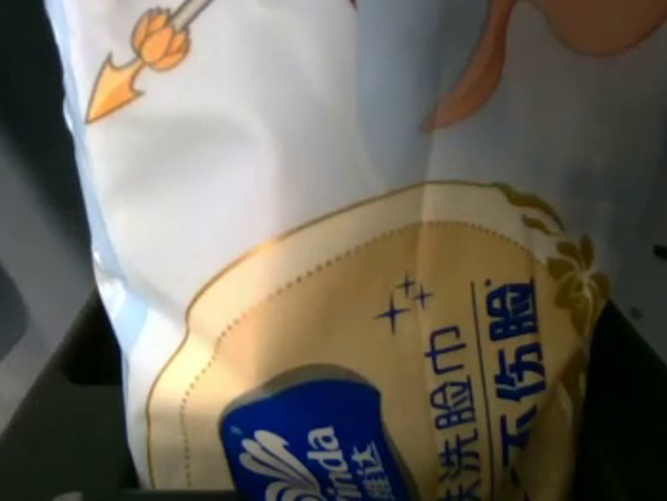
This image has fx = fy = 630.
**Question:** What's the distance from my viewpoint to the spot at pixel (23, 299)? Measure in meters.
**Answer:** 0.223m.

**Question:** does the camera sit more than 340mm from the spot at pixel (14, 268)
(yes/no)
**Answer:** No.

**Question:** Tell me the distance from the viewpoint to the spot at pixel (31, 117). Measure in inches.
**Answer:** 9.0in.

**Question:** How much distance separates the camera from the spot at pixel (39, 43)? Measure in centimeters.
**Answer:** 23.1cm.

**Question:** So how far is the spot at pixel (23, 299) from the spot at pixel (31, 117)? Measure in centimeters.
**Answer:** 6.9cm.

